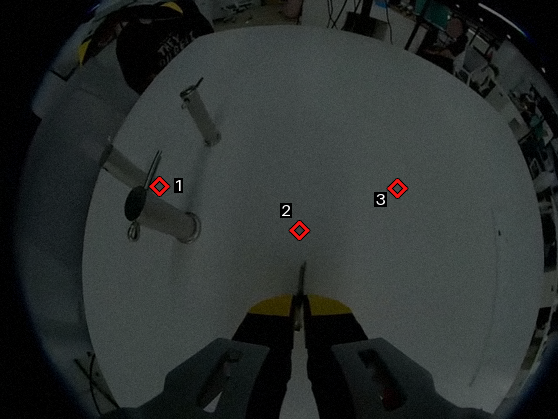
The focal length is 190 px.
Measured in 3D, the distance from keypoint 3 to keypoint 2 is 98 mm.
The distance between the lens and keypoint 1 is 148 mm.
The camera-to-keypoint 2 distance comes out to 138 mm.
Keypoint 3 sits 148 mm from the camera.
